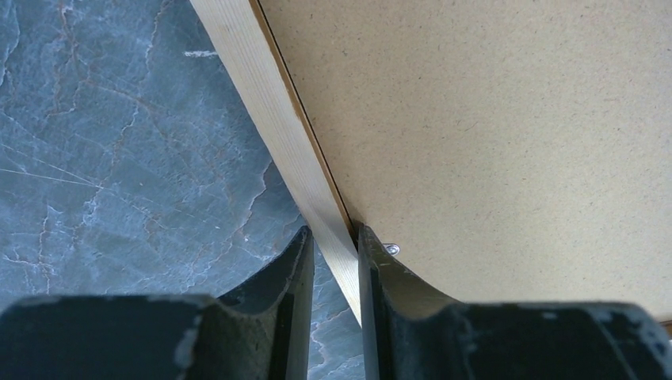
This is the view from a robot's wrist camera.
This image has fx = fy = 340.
Estimate the real-world distance between the surface at (276, 98) and the surface at (357, 213). No need to be exact. Tell me briefly.
About 63 mm.
Compute the depth of the surface at (457, 215) in camera coordinates. No need to be exact. Answer in a sentence.
It's about 155 mm away.
how far is the surface at (457, 215) from the surface at (168, 219) in real life
No need to be exact. Tell me briefly.
Around 133 mm, point to point.
the depth at the surface at (357, 213)? No need to be exact. Answer in a sentence.
I'd say 153 mm.
